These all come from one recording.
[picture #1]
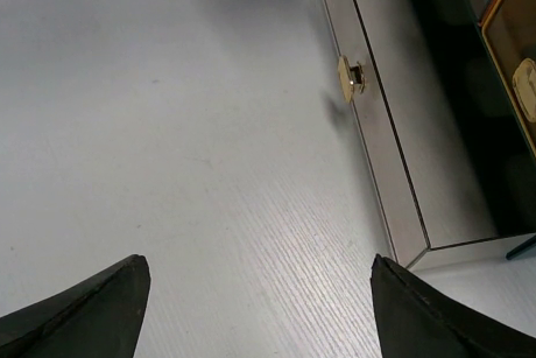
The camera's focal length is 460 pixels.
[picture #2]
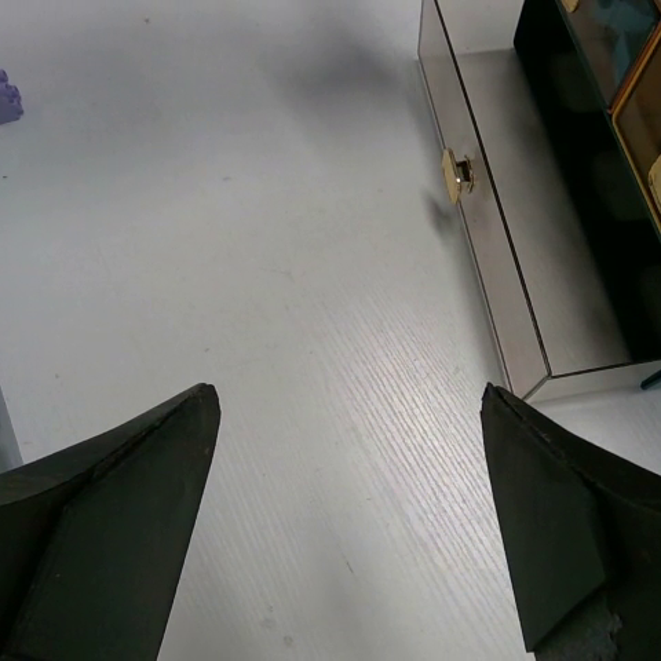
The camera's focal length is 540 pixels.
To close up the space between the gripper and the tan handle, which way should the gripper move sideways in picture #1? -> Right
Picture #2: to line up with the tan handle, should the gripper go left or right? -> Right
